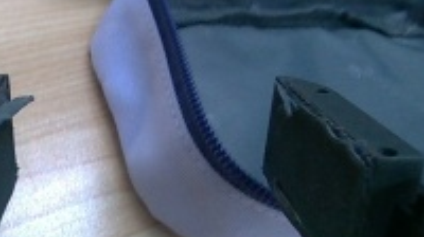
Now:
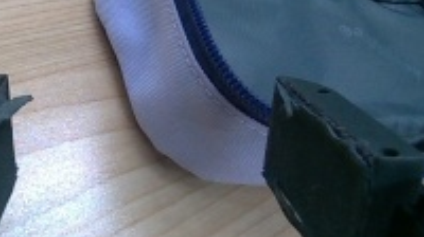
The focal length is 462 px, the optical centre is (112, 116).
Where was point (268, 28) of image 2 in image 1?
[273, 72]
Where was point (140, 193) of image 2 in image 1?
out of view
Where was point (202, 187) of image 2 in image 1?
out of view
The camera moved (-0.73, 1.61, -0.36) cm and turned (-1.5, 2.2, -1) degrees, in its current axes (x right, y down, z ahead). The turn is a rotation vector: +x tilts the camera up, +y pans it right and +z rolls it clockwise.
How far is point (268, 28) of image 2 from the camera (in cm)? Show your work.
In image 1: (273, 72)
Lens distortion: small
Corrected for the turn = (273, 72) rotated by (1.5, -2.2, 1) degrees = (255, 63)
Disparity in y = 63 − 28 = 35 px
Pixels from centre = 63 − 116 = -53 px
Depth = (focal length × move down − pixels from centre × move ahead) / disparity = (462 × 1.61 − (-53) × (-0.36)) / 35 = (743.82 − 19.08) / 35 = 724.74 / 35 = 20.7 cm
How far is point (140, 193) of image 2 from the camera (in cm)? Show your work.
In image 1: out of view, so can't triangulate
Depth ≈ 14.3 cm
